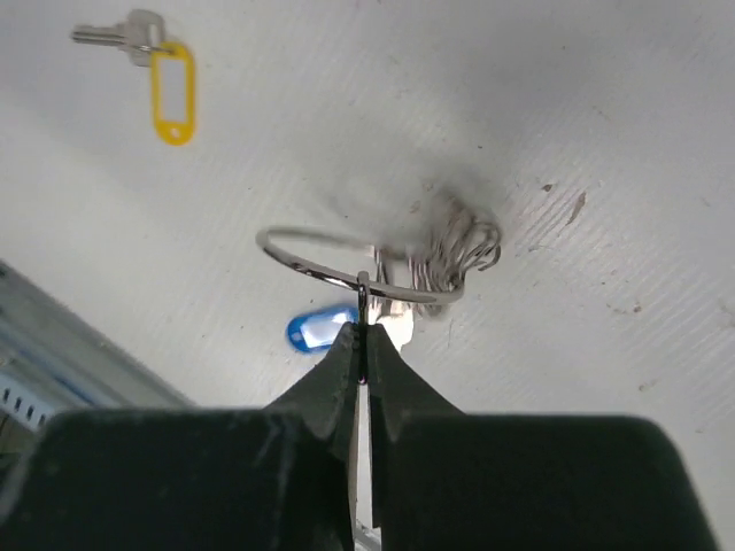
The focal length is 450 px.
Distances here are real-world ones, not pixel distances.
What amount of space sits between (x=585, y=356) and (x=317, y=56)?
0.636 ft

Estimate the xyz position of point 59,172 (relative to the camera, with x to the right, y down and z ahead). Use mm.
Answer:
(-180, -61, 256)

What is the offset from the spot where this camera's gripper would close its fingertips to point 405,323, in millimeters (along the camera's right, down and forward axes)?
(21, 6, 85)

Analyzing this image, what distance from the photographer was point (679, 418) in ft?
0.726

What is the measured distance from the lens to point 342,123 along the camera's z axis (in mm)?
212

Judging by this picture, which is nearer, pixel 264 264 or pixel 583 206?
pixel 583 206

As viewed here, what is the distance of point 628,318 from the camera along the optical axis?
8.32 inches

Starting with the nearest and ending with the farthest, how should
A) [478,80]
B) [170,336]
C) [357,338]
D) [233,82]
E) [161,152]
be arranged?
[357,338] → [478,80] → [233,82] → [161,152] → [170,336]

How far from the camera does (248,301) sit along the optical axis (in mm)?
255

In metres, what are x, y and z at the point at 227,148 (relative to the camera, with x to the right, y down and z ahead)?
(-0.073, -0.067, 0.228)

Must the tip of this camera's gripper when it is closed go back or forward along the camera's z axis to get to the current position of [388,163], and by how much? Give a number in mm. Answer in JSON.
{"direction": "forward", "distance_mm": 64}

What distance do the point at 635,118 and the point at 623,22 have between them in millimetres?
38

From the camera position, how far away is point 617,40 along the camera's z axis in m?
0.178

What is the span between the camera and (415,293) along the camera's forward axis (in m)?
0.222

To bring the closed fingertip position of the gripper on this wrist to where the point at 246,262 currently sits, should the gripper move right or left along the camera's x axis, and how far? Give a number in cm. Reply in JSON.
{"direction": "left", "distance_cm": 6.7}

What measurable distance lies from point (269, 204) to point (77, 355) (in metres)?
0.187

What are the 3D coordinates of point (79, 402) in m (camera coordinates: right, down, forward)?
(-0.207, 0.089, 0.317)

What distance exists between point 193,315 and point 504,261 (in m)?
0.181

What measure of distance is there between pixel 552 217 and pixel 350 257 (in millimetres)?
100

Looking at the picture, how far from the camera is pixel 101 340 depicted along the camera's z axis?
0.291m

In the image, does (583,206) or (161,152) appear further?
(161,152)

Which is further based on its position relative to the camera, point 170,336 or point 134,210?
point 170,336

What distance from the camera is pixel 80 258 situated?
272 mm

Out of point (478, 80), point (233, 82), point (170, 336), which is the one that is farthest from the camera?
point (170, 336)

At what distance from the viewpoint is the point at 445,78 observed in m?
0.196

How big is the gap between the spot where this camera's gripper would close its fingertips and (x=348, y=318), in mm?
95

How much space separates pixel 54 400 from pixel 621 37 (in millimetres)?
406
